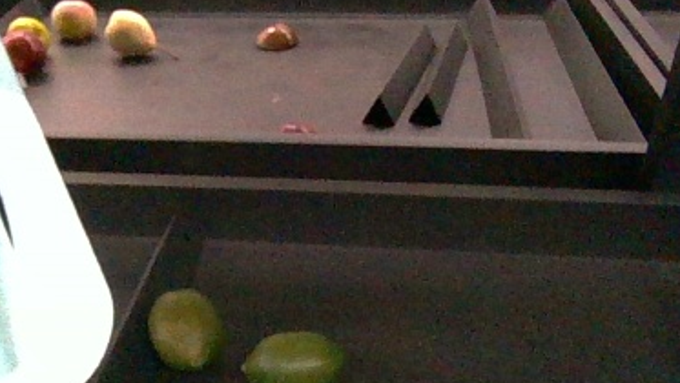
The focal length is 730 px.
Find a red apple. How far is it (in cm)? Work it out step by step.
Position in the image: (26, 50)
Edges: (17, 32), (36, 71)
Span in pixels = √((36 - 17)² + (71 - 32)²) = 43 px
Physical span ≈ 7.1 cm
Distance = focal length · physical span / span in pixels = 730 · 7.1 / 43 = 120.5 cm
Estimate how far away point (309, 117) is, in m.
1.082
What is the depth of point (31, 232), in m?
0.225
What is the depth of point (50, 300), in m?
0.207
